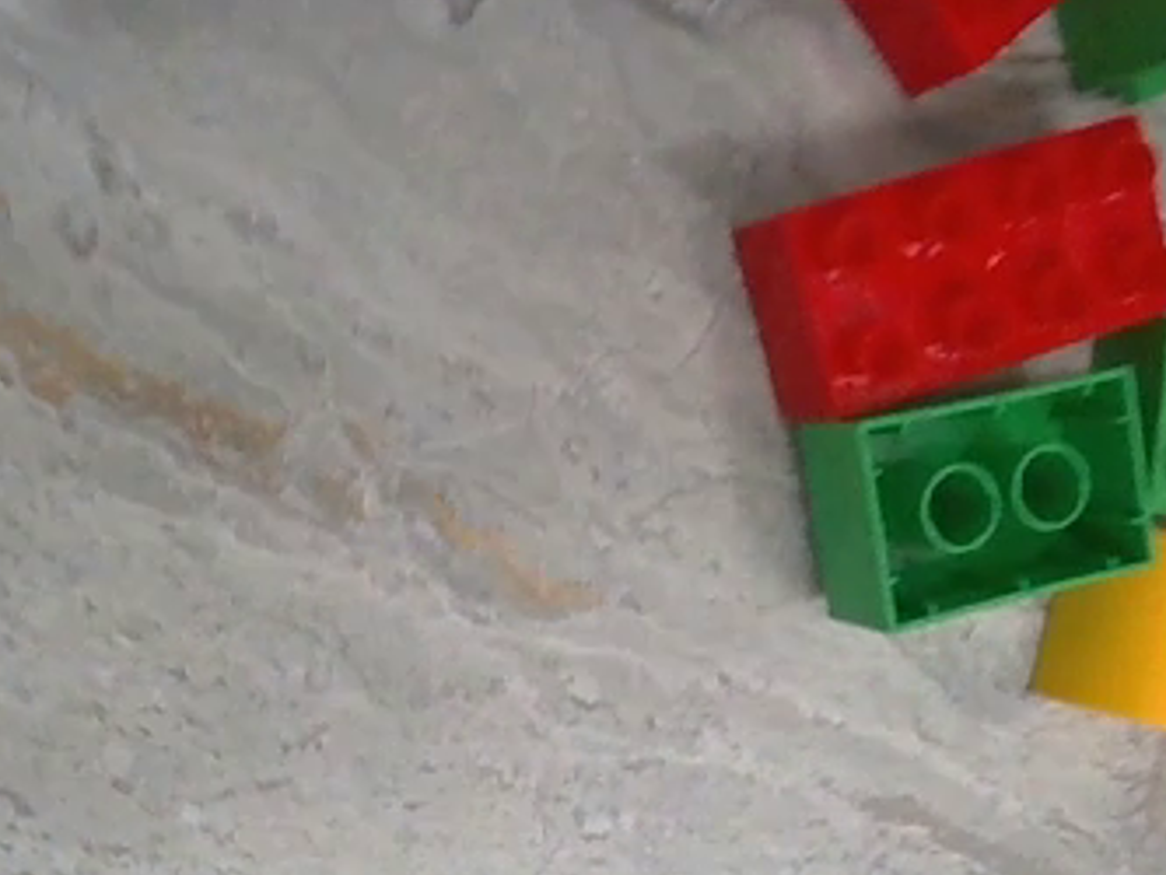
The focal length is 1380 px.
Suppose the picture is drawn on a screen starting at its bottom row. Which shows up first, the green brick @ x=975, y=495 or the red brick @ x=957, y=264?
the green brick
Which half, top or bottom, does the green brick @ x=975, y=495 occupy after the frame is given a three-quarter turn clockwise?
top
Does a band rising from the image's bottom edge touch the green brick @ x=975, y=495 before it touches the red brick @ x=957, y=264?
yes
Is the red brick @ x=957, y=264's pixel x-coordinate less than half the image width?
no
